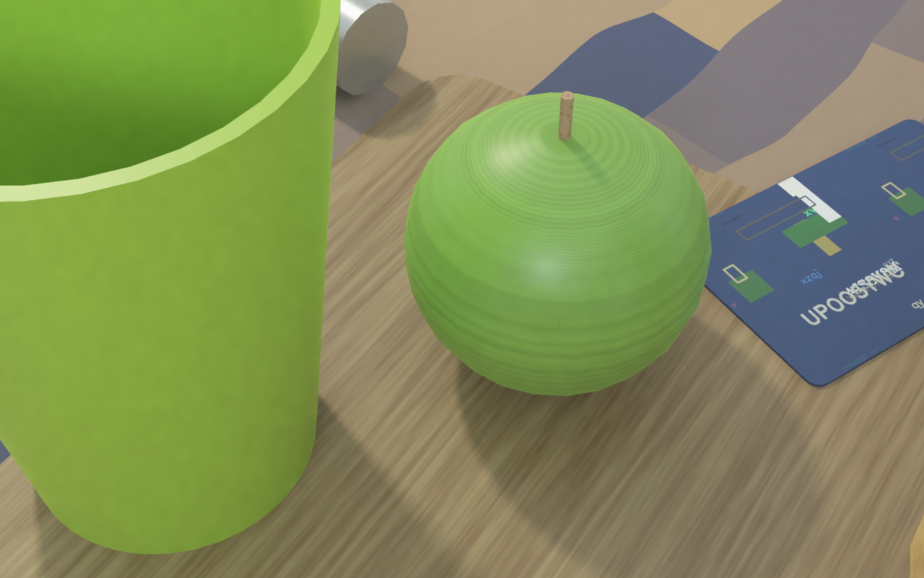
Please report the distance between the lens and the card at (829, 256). 30.9 cm
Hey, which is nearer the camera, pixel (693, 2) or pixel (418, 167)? Pixel (418, 167)
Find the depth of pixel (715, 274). 30.5 cm
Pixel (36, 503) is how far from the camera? 26.3 cm
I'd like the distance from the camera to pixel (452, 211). 25.0 cm
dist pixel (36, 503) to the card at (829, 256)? 18.8 cm
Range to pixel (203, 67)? 24.6 cm
